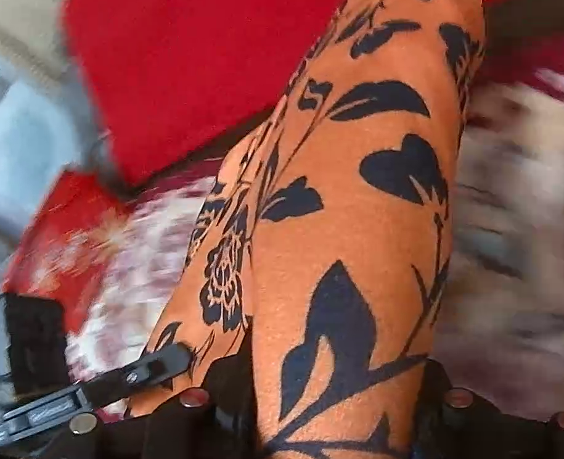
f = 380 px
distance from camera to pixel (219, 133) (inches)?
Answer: 25.3 in
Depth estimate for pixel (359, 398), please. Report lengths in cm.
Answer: 7.7 cm
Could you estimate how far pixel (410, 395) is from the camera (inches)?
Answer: 3.2 in
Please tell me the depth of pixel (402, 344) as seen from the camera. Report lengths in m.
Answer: 0.082 m
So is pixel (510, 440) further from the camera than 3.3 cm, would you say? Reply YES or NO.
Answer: YES
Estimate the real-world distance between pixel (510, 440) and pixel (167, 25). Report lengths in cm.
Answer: 69.7 cm
